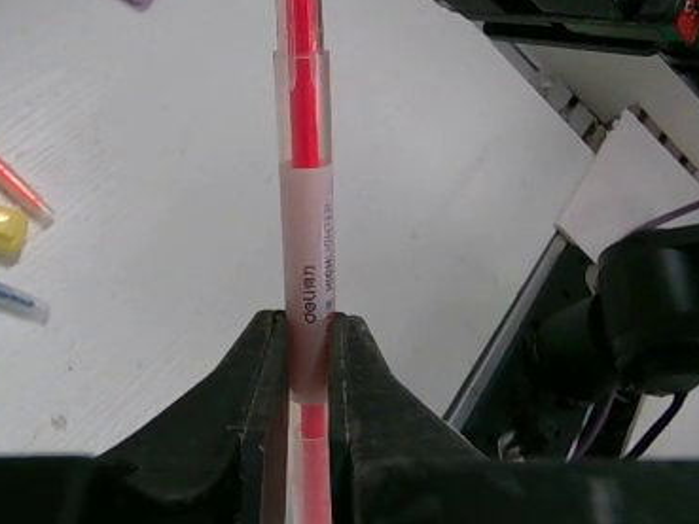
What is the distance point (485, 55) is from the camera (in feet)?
2.04

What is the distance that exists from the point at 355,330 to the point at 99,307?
0.28 metres

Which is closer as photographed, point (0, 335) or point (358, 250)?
point (0, 335)

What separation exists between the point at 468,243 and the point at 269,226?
0.506ft

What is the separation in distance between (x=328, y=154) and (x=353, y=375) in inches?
1.67

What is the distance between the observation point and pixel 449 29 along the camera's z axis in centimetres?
61.0

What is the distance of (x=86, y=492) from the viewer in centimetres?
3.8

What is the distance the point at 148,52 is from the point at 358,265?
0.18 meters

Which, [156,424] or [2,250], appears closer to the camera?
[156,424]

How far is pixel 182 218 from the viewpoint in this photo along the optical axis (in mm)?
419

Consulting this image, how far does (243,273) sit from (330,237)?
0.29m

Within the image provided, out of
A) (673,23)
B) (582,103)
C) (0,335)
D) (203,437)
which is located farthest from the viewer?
(582,103)

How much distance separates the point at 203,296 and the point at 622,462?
0.39 m

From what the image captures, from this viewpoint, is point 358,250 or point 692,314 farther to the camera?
point 358,250

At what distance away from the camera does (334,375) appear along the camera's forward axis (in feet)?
0.35

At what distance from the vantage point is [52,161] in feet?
1.29

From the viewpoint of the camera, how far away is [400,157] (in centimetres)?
52.5

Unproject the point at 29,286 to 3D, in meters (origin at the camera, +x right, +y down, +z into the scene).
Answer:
(-0.158, 0.012, 0.363)

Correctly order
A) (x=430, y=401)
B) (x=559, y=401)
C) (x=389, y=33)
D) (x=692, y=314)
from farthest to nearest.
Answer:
(x=389, y=33), (x=559, y=401), (x=430, y=401), (x=692, y=314)

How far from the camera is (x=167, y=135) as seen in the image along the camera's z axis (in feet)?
1.43

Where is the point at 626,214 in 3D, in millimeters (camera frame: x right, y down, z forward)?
(234, -40, 629)

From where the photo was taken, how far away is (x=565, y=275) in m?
0.56

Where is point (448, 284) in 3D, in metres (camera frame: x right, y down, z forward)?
(0.066, 0.015, 0.501)
